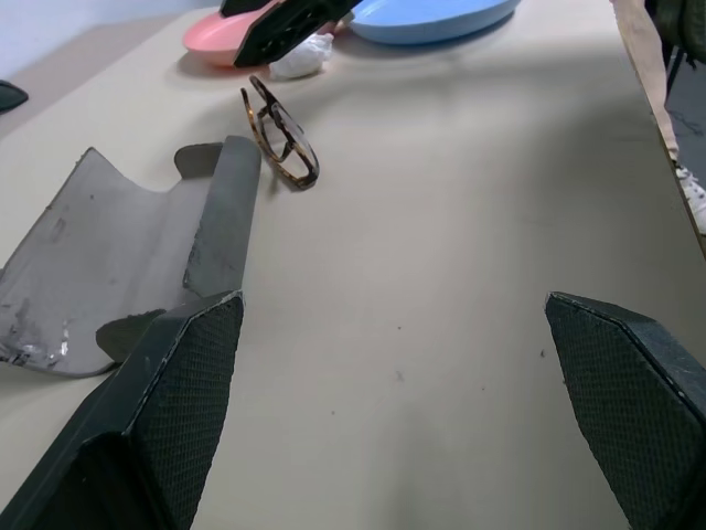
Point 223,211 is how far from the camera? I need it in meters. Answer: 0.236 m.
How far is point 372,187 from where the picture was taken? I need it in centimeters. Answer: 27.1 cm.
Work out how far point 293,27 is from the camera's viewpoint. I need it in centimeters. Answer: 31.0 cm.
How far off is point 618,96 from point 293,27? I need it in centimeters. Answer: 23.0 cm.
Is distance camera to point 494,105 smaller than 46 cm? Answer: Yes.
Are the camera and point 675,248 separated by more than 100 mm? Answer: Yes.
